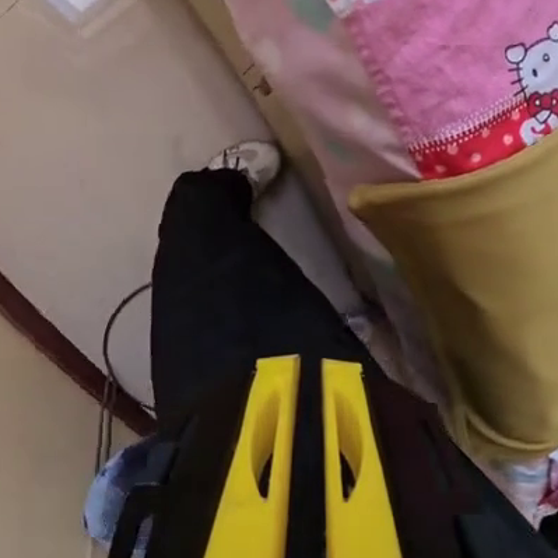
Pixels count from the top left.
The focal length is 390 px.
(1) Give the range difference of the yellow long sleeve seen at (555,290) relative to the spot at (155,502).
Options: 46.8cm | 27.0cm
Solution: 27.0cm
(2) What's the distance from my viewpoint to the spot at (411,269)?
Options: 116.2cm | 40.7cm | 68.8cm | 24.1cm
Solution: 40.7cm
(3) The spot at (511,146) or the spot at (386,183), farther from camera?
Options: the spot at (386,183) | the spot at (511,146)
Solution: the spot at (386,183)
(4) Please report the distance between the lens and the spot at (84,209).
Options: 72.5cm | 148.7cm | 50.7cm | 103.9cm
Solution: 72.5cm
